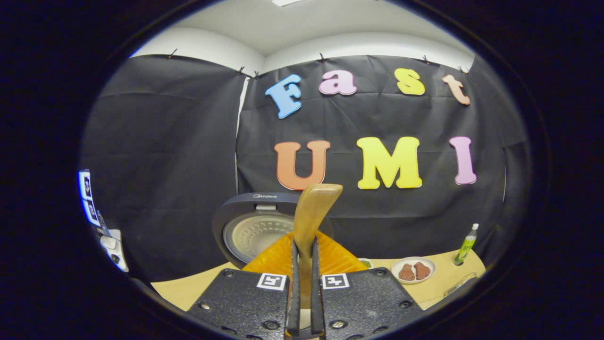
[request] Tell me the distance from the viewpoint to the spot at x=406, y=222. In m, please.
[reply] I'd estimate 0.604 m.
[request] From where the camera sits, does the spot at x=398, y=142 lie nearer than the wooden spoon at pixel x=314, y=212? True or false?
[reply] false
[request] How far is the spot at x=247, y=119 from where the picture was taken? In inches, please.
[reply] I'd estimate 37.8 in.
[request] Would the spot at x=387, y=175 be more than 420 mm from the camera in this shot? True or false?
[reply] true
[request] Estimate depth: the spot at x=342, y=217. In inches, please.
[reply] Roughly 28.5 in from the viewpoint.
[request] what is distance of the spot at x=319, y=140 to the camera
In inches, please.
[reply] It's roughly 31.5 in from the lens.
